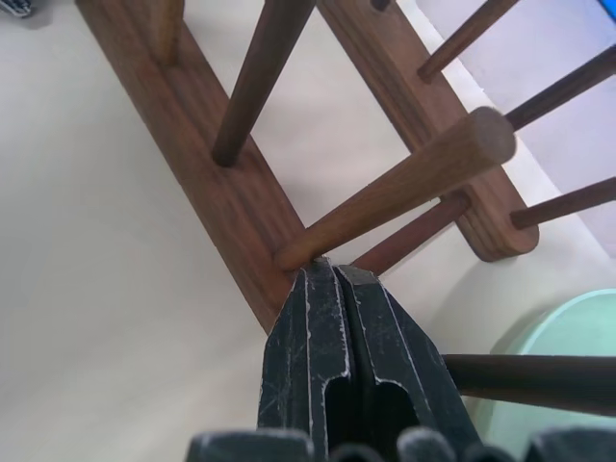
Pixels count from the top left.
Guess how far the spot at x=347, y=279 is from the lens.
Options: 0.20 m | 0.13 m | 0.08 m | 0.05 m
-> 0.08 m
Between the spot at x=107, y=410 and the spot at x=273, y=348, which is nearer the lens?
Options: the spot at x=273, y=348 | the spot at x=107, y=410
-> the spot at x=273, y=348
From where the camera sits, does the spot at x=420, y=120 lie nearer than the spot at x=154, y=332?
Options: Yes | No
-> No
